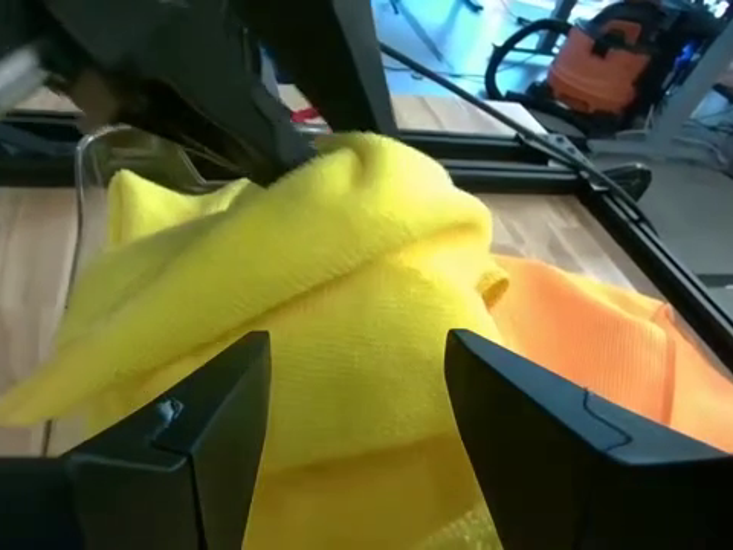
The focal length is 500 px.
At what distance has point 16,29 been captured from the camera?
0.267ft

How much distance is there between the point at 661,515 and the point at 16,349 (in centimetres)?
29.1

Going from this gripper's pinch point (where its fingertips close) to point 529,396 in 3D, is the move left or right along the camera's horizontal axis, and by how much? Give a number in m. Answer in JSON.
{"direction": "right", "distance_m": 0.023}

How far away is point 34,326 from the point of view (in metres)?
0.26

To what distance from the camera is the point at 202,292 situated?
0.12m

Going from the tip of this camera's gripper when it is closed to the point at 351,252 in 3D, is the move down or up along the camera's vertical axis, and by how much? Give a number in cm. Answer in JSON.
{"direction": "up", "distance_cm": 2.3}

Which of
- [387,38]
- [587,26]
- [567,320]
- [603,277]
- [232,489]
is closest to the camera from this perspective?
[232,489]

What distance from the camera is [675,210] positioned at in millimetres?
2287

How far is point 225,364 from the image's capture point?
0.278 feet

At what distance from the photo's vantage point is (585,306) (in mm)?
324

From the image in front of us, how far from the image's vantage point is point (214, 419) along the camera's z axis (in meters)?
0.07

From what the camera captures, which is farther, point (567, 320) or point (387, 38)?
point (387, 38)

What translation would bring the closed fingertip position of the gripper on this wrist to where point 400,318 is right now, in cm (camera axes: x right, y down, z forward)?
(0.7, -0.7, 0.9)

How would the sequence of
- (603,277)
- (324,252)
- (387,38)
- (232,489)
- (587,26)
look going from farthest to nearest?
(387,38), (587,26), (603,277), (324,252), (232,489)

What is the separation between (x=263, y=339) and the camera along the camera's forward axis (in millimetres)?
99

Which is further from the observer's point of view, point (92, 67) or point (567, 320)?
point (567, 320)

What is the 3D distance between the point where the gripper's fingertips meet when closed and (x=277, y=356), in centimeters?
2.5

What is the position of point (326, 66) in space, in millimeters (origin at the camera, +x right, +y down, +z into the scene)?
(-12, -59, 141)

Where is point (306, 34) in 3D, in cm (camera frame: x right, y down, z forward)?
(-1.7, -6.7, 13.8)

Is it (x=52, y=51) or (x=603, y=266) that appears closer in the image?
(x=52, y=51)

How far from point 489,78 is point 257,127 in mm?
2875

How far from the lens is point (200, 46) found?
0.330ft

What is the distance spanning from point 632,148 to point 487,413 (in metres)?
2.89

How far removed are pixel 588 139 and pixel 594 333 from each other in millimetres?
2507

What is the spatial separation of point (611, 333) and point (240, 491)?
27.3 centimetres

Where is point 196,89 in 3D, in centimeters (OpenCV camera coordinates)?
(-3.7, -4.0, 10.4)

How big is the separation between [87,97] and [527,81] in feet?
10.13
